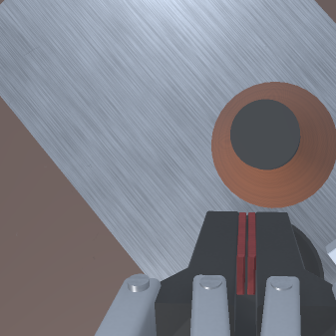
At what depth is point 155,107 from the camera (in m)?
0.43

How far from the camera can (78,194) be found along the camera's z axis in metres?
0.44

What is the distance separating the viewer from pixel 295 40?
15.59 inches

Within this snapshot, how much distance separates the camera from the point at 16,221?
45.9 cm

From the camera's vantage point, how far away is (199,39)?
0.42 meters
